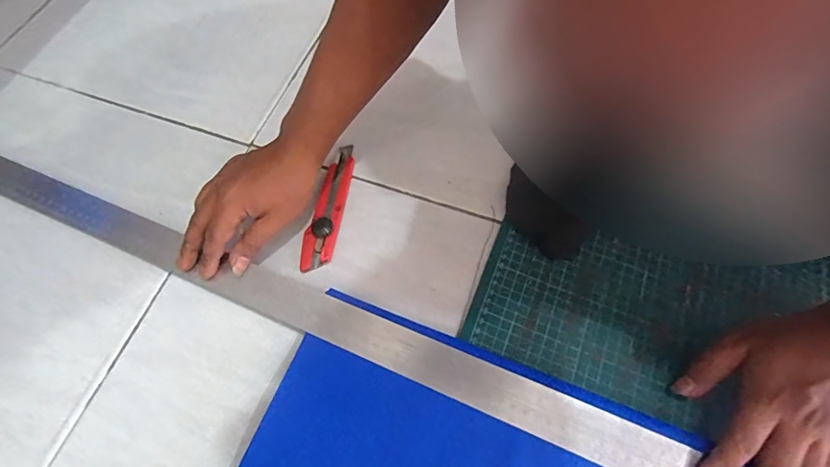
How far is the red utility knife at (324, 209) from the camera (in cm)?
46.7
